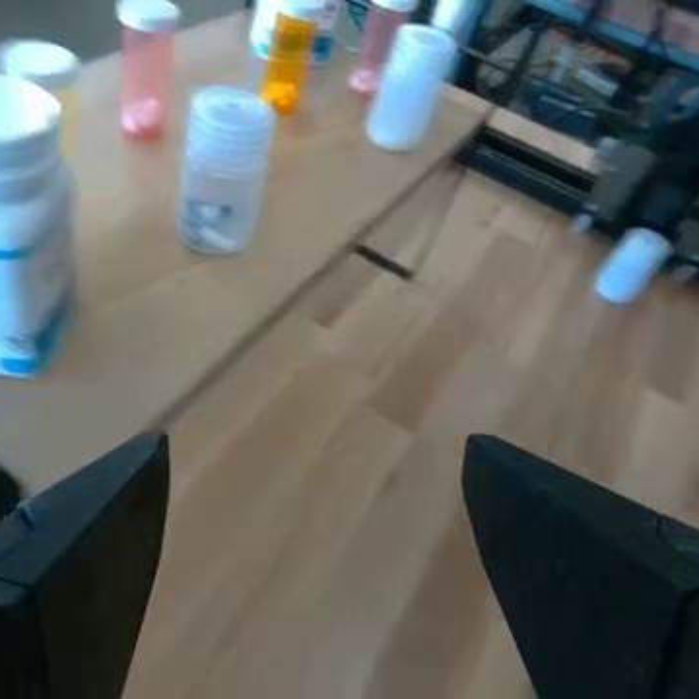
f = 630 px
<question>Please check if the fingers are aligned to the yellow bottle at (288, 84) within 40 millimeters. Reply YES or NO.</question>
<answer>NO.</answer>
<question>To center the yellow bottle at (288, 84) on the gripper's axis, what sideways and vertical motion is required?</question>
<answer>Move 0.002 meters left and 0.078 meters up.</answer>
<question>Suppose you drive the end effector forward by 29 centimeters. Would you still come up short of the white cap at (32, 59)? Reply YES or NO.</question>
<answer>NO.</answer>
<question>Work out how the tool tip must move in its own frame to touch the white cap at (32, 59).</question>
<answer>Move 0.100 meters left, 0.079 meters up and 0.160 meters forward.</answer>
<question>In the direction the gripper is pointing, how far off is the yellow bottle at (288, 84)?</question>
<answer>0.297 meters in the pointing direction.</answer>
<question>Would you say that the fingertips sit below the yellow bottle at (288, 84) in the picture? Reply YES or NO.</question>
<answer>YES.</answer>
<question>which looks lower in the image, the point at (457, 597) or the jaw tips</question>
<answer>In the image, the point at (457, 597) appears lower than the jaw tips.</answer>
